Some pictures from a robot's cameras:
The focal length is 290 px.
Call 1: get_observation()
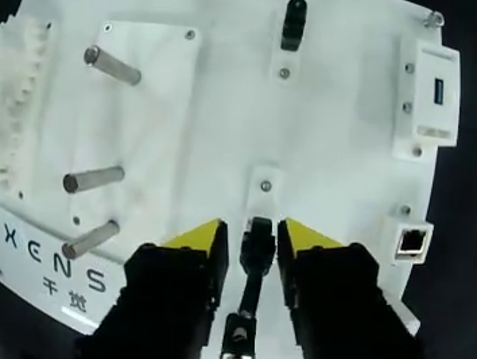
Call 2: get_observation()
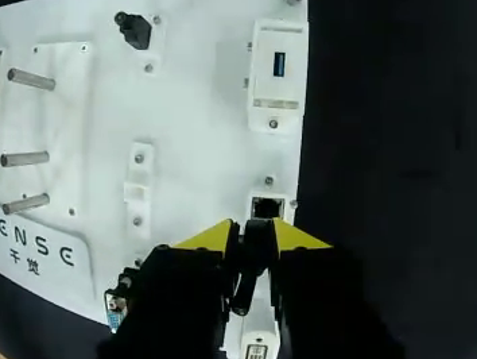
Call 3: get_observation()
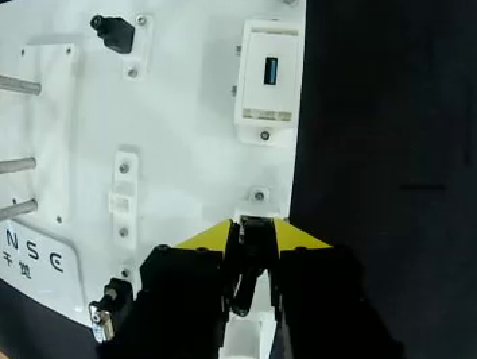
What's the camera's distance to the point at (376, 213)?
15.6 cm.
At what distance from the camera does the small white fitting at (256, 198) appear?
15.1 cm.
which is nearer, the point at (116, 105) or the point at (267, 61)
The point at (267, 61).
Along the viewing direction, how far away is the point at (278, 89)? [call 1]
13.3 cm.
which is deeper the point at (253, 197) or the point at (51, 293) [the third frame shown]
The point at (51, 293).
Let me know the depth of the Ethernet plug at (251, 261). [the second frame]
10.0 cm.
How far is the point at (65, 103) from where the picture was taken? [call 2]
16.3 cm.
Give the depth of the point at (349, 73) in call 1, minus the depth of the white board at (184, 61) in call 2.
-2.8 cm.
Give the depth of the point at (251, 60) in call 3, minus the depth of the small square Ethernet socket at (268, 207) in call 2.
-2.7 cm.
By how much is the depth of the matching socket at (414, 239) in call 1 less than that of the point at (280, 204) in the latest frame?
3.1 cm.
